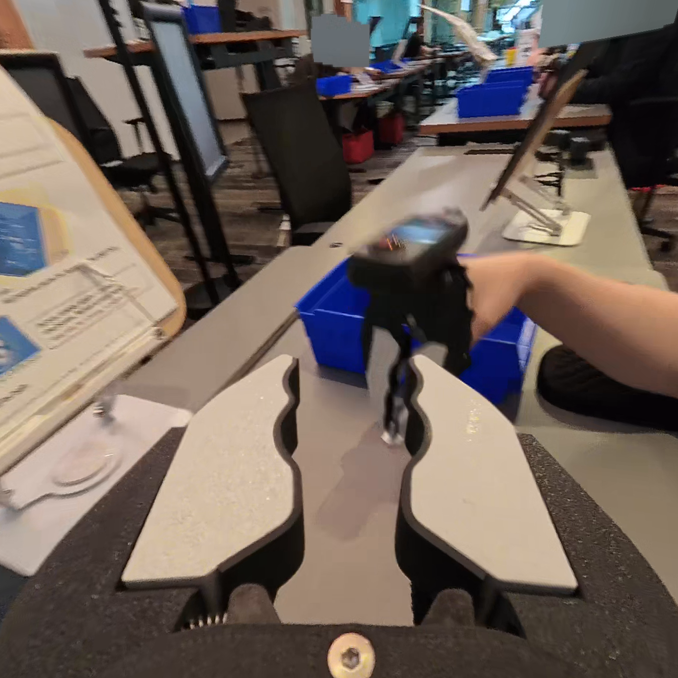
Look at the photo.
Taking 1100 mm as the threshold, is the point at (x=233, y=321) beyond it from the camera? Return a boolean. false
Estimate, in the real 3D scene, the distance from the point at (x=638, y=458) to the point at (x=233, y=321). 621 mm
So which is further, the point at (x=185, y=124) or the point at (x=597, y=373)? the point at (x=185, y=124)
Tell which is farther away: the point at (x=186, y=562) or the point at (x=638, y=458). the point at (x=638, y=458)
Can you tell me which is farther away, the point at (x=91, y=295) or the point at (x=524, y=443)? the point at (x=91, y=295)
